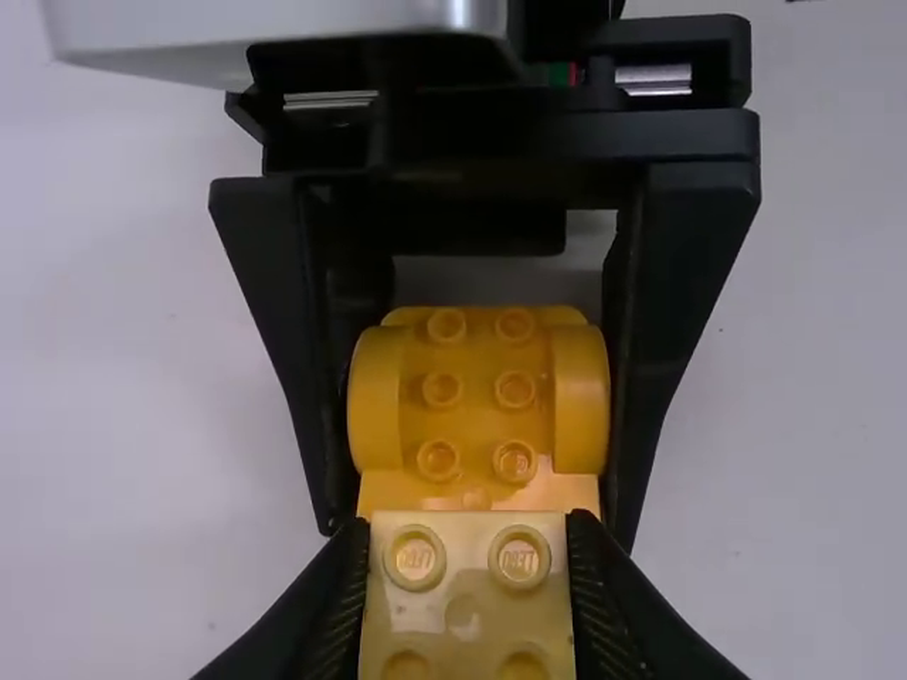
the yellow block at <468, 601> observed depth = 86 millimetres
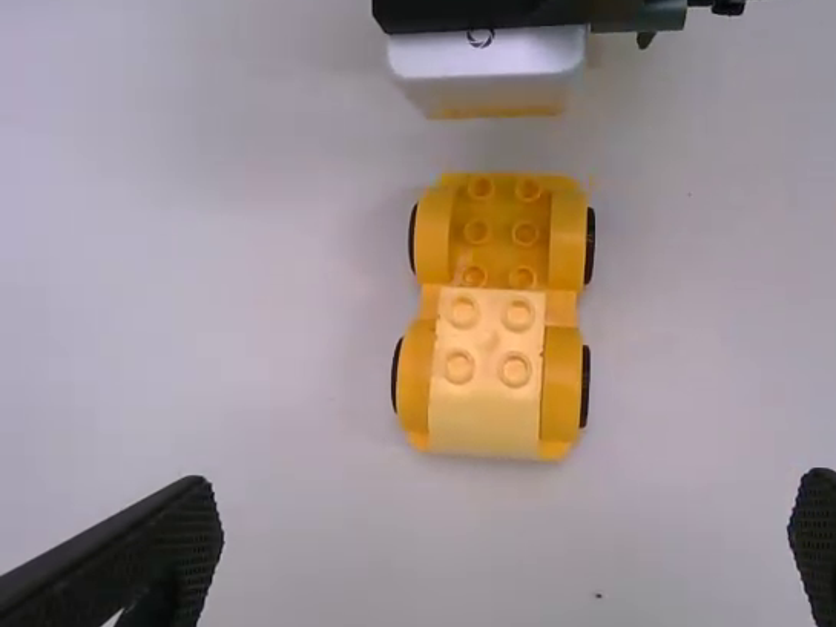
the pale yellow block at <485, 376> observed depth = 168 millimetres
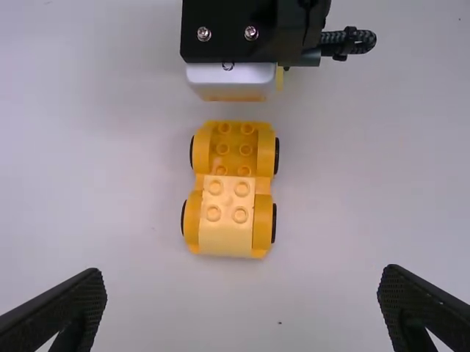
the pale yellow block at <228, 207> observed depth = 170 millimetres
